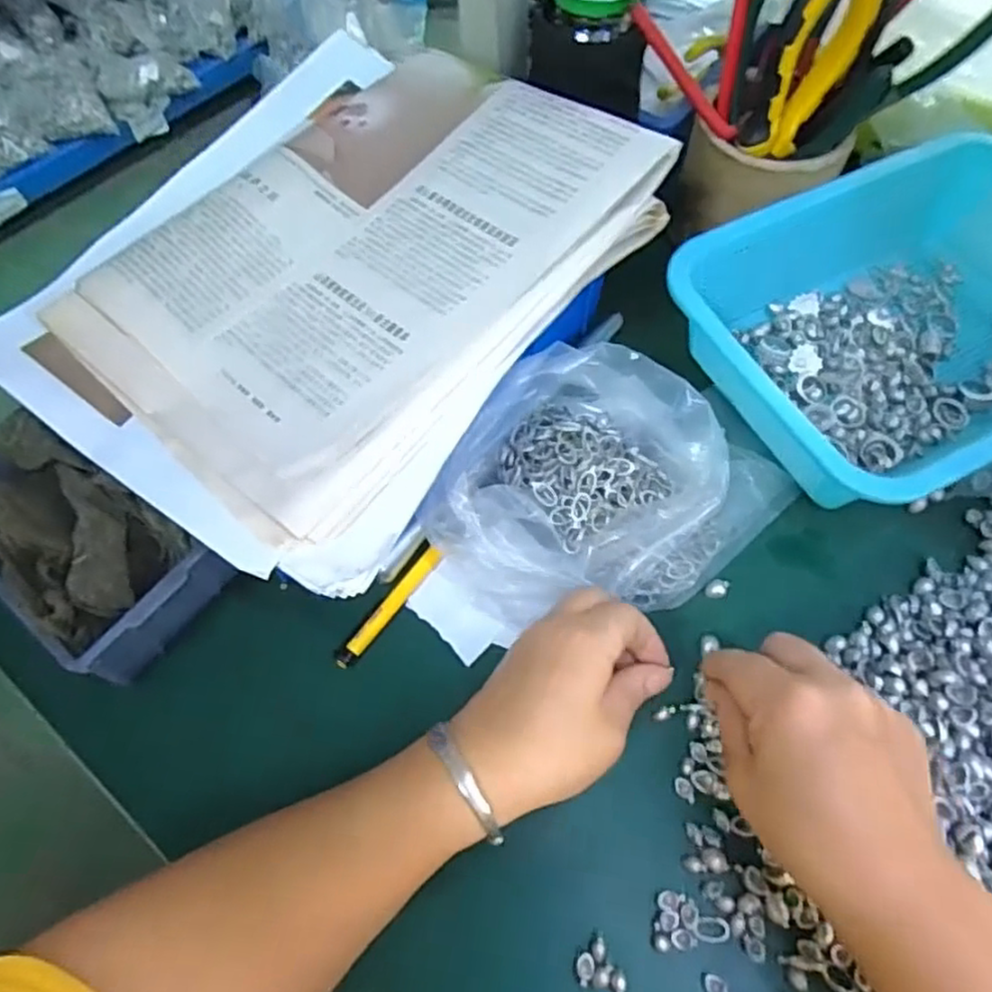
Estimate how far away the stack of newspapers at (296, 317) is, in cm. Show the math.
Opposite edges: (520, 81), (186, 532)
True size ≈ 28.4 cm
Size in the image = sqrt((520 - 186)^2 + (532 - 81)^2) = 561 px
Focal length ≈ 680 px
Depth = focal length * true size / size in the image = 680 * 28.4 / 561 = 34.4 cm
